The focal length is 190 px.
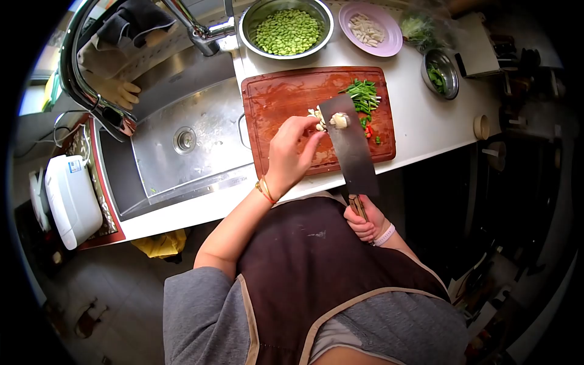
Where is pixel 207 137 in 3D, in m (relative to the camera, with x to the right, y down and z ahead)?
(-0.350, -0.165, 0.644)

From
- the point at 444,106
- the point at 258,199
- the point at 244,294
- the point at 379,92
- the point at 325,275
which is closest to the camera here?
the point at 244,294

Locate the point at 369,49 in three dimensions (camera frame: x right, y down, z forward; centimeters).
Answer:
(19.3, -36.1, 39.3)

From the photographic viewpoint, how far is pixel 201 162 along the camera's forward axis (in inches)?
25.88

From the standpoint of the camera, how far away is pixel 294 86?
43.0 cm

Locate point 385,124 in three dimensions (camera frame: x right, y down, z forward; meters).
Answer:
(0.246, -0.162, 0.475)

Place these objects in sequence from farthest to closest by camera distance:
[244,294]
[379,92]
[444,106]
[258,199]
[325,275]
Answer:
[444,106]
[379,92]
[258,199]
[325,275]
[244,294]

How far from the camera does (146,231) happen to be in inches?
20.01

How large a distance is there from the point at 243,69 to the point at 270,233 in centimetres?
42.1

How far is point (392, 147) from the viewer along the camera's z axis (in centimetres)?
49.5

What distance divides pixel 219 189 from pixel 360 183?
38.2cm

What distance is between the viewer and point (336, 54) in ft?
1.39

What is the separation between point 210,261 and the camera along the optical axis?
0.933ft

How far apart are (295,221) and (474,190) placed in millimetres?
907

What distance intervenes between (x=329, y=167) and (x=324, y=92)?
0.20m

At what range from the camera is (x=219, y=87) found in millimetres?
592

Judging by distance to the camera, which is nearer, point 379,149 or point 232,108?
point 379,149

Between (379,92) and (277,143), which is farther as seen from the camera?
(379,92)

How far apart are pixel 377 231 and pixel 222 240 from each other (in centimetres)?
31.6

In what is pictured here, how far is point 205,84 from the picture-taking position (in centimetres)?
57.3

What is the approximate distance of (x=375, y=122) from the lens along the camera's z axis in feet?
1.54

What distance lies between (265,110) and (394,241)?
1.429 ft

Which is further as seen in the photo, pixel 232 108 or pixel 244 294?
pixel 232 108
